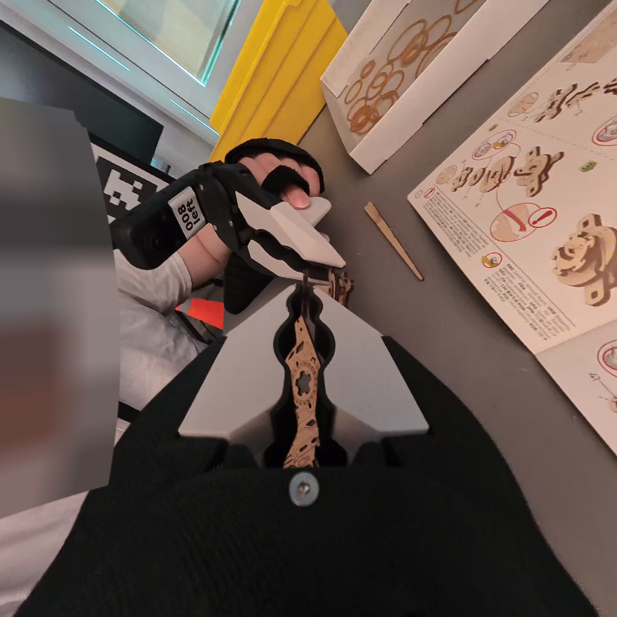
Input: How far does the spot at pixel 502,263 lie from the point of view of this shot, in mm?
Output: About 133 mm.
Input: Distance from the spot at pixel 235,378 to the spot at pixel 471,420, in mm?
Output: It comes to 66 mm.
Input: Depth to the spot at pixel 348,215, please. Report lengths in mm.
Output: Depth: 269 mm.
